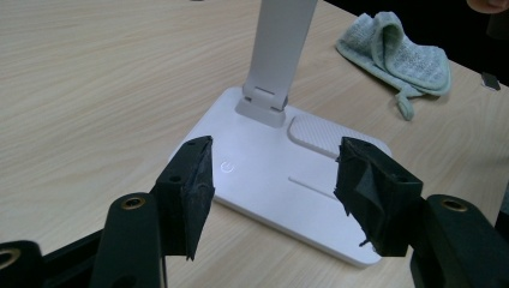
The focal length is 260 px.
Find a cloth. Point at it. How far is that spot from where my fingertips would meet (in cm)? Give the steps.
Where the fingertips would meet: pixel (276, 161), depth ≈ 11.4 cm
Cloth: pixel (400, 54), depth ≈ 35.5 cm
Ahead = object depth − fingertip depth = 35.5 − 11.4 = 24.1 cm
Right of the fingertips ≈ 19.1 cm
Down from the fingertips ≈ -13.1 cm
Total distance = √(ahead² + right² + down²) = √(24.1² + 19.1² + (-13.1)²) = 33.4 cm
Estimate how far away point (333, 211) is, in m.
0.200
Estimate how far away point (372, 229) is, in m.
0.083
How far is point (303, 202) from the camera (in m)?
0.202
